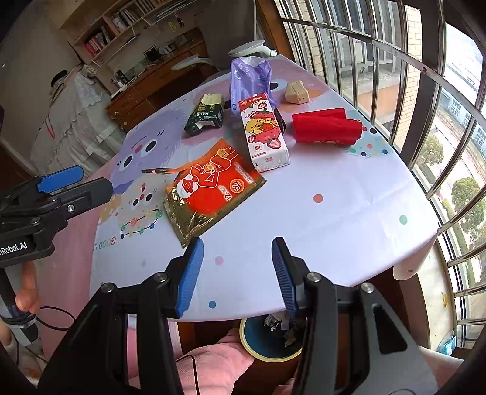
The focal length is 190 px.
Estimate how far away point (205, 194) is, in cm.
27.6
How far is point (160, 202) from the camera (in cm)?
33.8
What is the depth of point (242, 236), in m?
0.239
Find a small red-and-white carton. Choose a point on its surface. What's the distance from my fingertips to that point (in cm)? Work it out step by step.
Where the fingertips would meet: pixel (238, 242), depth ≈ 12.9 cm
Small red-and-white carton: pixel (269, 151), depth ≈ 24.5 cm
Forward = object depth − fingertip depth = 24.5 − 12.9 = 11.6 cm
Right of the fingertips ≈ 4.2 cm
Down from the fingertips ≈ -9.0 cm
Total distance = √(forward² + right² + down²) = √(11.6² + 4.2² + (-9.0)²) = 15.3 cm
